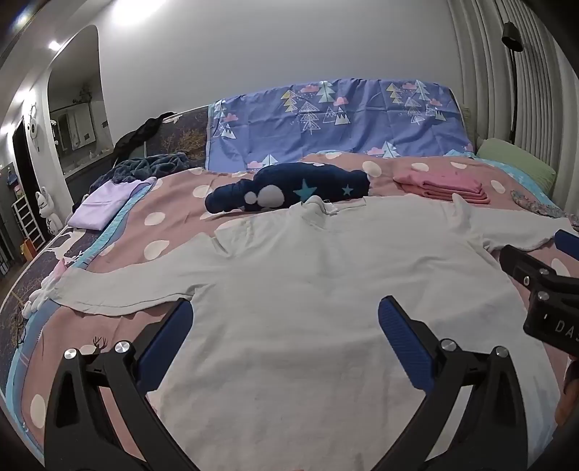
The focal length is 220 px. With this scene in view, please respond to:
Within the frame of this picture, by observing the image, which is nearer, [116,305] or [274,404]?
[274,404]

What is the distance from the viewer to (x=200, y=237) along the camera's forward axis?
1.312 ft

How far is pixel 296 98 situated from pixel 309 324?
1125 millimetres

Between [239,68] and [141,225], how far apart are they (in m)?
1.074

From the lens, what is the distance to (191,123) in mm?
1083

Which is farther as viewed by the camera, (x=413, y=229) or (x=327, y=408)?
(x=413, y=229)

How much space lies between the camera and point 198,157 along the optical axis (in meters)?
1.102

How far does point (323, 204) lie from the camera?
16.95 inches

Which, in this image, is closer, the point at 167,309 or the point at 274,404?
the point at 274,404

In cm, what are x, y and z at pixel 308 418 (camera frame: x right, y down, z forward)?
(1.8, 15.6, 14.1)

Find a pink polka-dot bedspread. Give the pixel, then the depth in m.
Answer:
(174, 217), 0.582 m

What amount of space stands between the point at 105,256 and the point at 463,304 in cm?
72.7

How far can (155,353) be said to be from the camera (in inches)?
2.71

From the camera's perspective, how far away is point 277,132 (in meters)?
1.043

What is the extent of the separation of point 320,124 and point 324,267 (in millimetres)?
934

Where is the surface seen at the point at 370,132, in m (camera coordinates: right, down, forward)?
(0.418, -0.519, 0.987)

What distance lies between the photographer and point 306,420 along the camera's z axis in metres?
0.140

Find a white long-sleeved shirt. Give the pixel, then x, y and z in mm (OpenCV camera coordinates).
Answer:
(308, 275), at (27, 54, 293)

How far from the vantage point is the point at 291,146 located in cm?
103.9
